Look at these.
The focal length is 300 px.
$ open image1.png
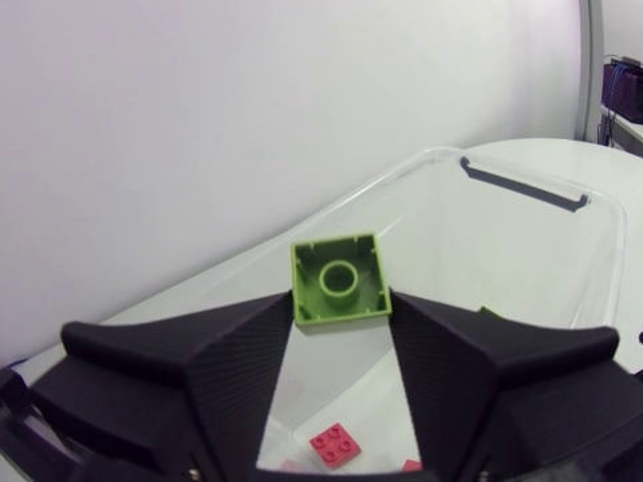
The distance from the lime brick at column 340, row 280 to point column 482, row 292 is 28.9 centimeters.
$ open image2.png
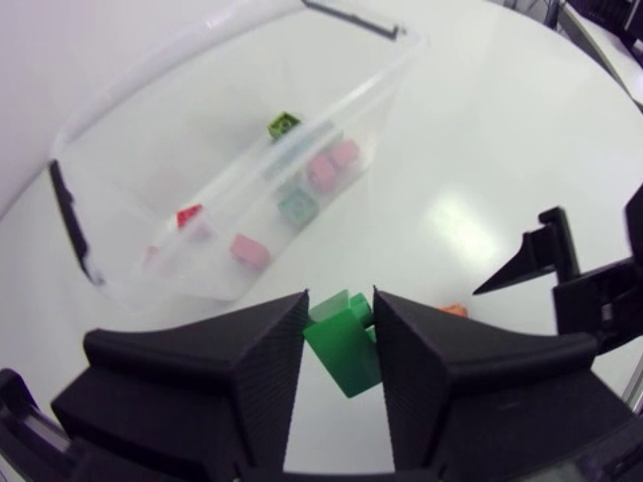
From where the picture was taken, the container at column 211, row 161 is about 33.6 centimeters away.
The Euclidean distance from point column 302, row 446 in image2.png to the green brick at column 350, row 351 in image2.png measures 22.1 centimeters.
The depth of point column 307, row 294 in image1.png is 11.2 centimeters.
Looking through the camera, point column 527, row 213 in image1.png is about 21.3 centimeters away.
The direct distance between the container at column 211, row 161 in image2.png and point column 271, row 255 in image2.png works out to 14.2 centimeters.
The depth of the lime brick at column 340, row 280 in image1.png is 11.2 centimeters.
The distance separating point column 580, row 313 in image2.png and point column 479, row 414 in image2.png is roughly 14.1 centimeters.
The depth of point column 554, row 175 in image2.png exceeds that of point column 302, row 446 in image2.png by 8.6 centimeters.
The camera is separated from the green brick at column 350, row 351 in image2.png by 9.9 centimeters.
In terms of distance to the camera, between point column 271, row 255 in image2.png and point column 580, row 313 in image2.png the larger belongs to point column 271, row 255 in image2.png.
